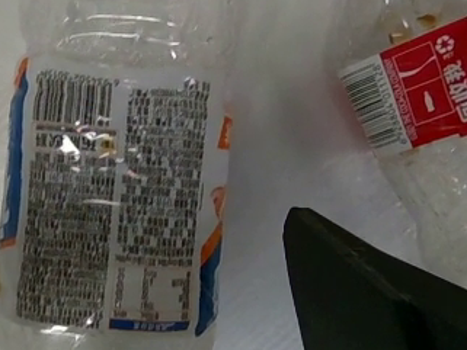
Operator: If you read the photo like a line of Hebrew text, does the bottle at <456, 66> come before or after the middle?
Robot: Before
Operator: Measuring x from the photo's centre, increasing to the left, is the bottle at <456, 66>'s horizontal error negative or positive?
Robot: Negative
